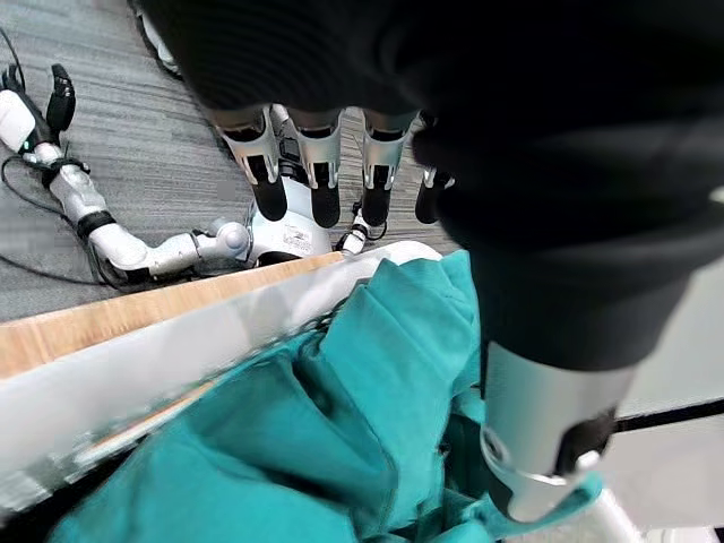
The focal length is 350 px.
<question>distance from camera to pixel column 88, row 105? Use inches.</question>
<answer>32.1 in</answer>
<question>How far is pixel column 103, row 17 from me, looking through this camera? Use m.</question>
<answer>0.903 m</answer>
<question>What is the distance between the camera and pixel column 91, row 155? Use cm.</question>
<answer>76.6 cm</answer>
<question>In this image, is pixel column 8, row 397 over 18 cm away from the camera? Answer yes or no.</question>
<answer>no</answer>
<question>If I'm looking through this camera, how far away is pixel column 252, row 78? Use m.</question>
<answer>0.076 m</answer>
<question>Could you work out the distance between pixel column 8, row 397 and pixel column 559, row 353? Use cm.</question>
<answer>16.1 cm</answer>
